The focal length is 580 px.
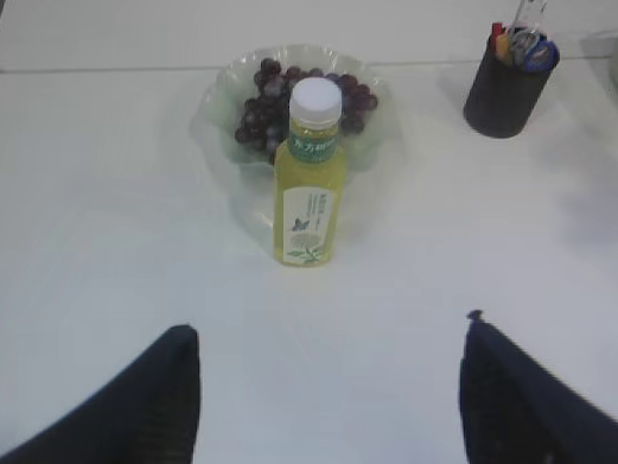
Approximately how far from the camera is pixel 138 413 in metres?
0.086

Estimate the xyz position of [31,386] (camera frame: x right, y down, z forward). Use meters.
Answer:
(-0.235, 0.130, 0.509)

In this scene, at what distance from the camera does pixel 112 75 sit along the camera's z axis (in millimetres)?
738

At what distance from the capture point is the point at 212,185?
647 mm

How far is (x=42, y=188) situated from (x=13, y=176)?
0.037 m

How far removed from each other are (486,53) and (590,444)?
0.658m

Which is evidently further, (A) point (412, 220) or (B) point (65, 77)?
(B) point (65, 77)

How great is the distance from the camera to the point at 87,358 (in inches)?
20.69

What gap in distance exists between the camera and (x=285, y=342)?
545 millimetres

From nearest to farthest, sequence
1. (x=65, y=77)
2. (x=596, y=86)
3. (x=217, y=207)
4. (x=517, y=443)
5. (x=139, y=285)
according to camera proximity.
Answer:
(x=517, y=443), (x=139, y=285), (x=217, y=207), (x=65, y=77), (x=596, y=86)

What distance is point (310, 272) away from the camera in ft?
1.939

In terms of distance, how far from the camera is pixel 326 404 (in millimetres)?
514

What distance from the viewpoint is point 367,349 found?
546 millimetres

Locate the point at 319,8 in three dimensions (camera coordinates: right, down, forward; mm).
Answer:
(16, -328, 850)

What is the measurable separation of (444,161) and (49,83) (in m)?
0.491

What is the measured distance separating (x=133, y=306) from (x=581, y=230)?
0.479 metres

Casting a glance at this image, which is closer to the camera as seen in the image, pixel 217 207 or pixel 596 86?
pixel 217 207

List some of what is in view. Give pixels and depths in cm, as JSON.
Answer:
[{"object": "counter", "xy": [94, 207], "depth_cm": 62.0}]
